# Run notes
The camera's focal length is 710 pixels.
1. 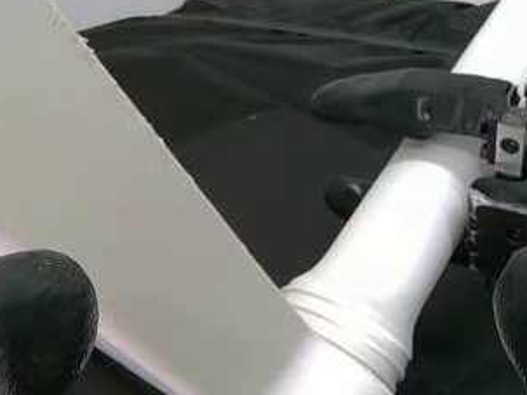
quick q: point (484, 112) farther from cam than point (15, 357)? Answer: Yes.
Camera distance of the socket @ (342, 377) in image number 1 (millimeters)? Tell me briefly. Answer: Around 211 mm.
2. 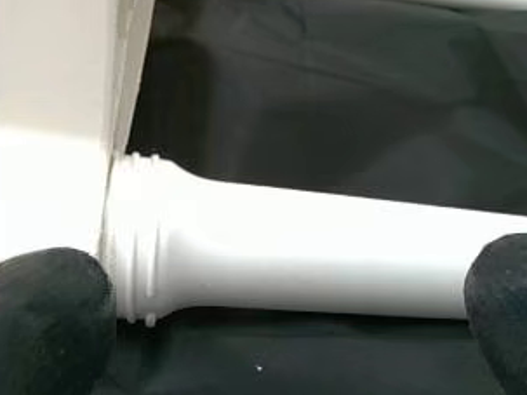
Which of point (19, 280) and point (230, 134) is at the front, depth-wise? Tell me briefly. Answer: That would be point (19, 280).
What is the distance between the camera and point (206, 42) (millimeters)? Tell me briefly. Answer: 463 mm.
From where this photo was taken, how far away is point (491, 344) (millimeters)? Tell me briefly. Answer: It's 95 mm away.
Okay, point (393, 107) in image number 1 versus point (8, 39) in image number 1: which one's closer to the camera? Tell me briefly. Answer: Going with point (8, 39) in image number 1.
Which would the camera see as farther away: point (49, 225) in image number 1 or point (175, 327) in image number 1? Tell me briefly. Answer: Point (175, 327) in image number 1, by depth.
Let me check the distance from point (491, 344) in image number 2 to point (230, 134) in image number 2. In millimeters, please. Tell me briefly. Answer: It's about 238 mm.
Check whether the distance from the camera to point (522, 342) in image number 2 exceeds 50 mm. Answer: Yes.
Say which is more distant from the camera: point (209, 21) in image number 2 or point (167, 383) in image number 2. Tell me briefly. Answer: Farther: point (209, 21) in image number 2
